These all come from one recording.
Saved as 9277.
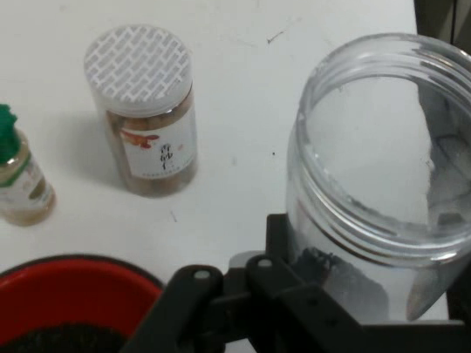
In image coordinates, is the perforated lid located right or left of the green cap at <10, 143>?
Right
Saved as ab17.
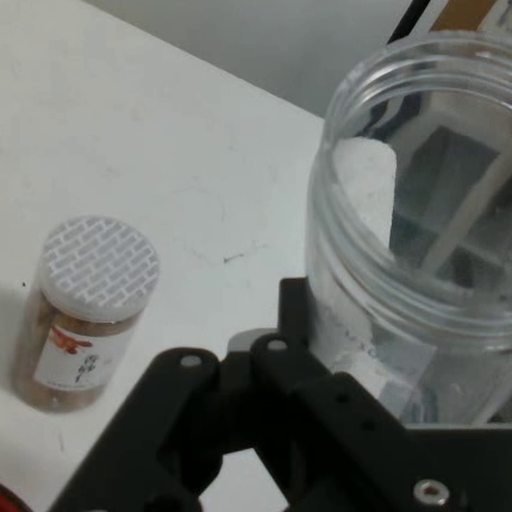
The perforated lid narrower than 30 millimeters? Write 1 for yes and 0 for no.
0
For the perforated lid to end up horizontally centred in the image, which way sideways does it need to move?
Right
